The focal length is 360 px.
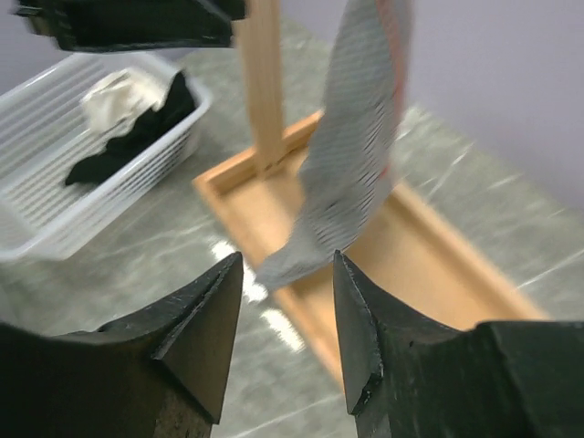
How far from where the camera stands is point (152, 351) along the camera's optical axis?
62 mm

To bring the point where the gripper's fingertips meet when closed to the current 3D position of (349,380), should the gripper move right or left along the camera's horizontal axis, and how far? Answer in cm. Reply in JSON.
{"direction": "right", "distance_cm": 1.9}

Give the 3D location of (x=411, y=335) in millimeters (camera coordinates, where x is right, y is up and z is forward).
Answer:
(21, -22, 66)

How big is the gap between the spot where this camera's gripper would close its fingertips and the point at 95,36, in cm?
15.0

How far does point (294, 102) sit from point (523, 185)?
16.31 inches

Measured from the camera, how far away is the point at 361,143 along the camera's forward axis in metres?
0.341

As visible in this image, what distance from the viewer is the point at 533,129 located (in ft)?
1.701

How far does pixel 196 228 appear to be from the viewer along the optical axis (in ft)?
1.762

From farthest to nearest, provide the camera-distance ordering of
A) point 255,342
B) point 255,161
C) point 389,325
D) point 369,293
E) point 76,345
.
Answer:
point 255,161, point 255,342, point 369,293, point 389,325, point 76,345

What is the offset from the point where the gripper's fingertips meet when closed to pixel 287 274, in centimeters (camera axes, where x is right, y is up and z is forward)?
(-0.8, -5.0, 27.9)

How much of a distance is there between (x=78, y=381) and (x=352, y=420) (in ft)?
0.227

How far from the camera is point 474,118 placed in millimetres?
583

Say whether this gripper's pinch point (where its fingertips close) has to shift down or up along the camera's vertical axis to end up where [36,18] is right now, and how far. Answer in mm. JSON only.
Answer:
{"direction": "up", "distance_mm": 114}

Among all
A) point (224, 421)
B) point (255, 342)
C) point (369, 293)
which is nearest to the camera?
point (369, 293)

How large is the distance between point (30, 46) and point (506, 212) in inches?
31.20

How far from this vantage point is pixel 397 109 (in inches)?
12.72

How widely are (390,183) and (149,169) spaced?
0.338 m

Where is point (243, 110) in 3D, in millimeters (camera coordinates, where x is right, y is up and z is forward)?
(-102, 195, 658)

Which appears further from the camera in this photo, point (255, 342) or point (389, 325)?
point (255, 342)

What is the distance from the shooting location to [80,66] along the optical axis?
586mm

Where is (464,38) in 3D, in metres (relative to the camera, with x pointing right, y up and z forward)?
(0.245, 0.263, 0.523)

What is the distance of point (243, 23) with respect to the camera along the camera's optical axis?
35.2 centimetres

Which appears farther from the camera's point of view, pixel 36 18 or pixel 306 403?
pixel 306 403

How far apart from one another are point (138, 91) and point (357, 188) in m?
0.438

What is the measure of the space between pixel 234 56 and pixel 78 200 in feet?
1.360

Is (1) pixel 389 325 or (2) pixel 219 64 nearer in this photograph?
(1) pixel 389 325

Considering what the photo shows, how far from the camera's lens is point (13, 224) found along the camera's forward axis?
1.725ft
